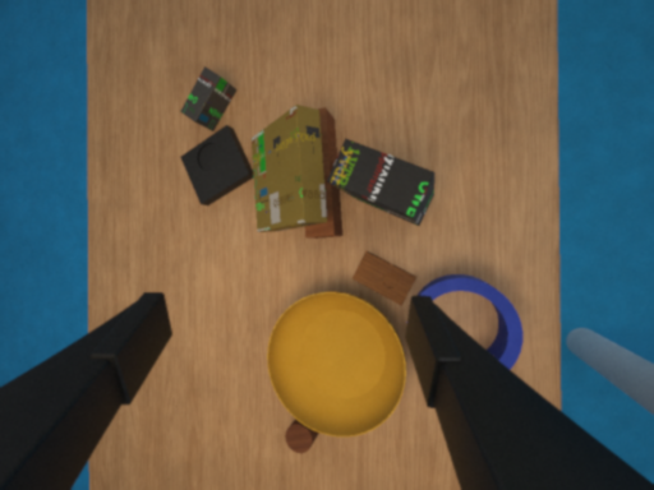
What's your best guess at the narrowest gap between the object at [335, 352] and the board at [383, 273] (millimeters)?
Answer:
19 millimeters
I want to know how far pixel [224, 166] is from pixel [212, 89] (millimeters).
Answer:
88 millimeters
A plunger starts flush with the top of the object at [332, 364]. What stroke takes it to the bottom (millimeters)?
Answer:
36 millimeters
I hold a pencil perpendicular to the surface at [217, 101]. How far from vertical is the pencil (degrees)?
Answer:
90°
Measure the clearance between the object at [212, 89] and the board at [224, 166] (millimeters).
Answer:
12 millimeters
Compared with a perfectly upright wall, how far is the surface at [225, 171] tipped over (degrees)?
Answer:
89°
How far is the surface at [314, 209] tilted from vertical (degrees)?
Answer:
37°
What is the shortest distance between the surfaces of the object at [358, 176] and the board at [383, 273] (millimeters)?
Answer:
48 millimeters
